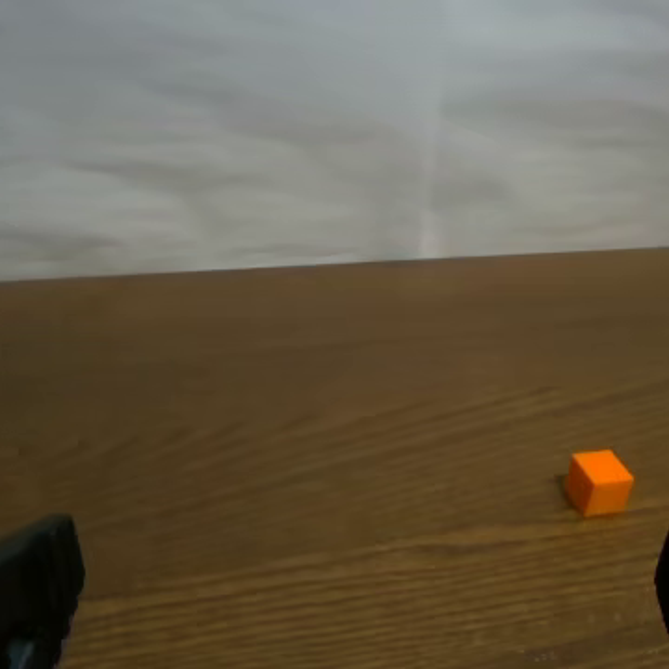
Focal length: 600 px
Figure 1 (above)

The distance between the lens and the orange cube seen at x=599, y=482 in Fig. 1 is 34 centimetres.
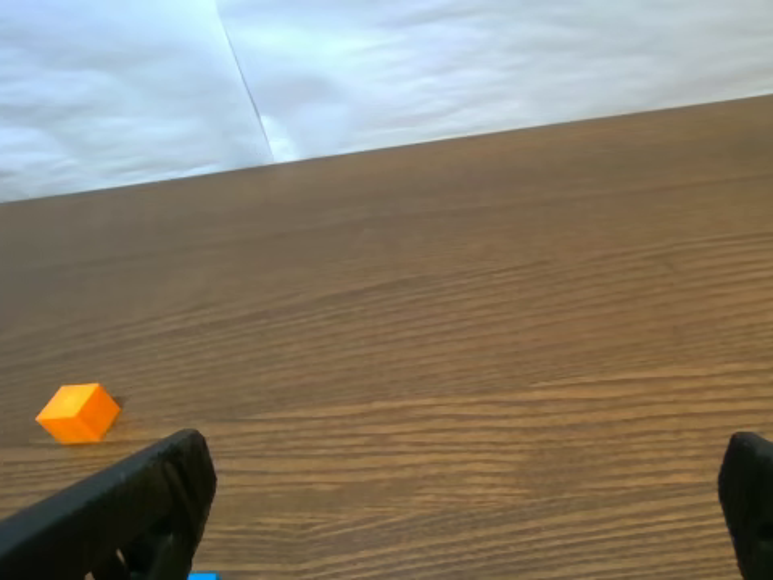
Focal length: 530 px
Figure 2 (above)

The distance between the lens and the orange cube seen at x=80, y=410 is 32 centimetres.
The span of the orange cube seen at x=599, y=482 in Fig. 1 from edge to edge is 4 centimetres.
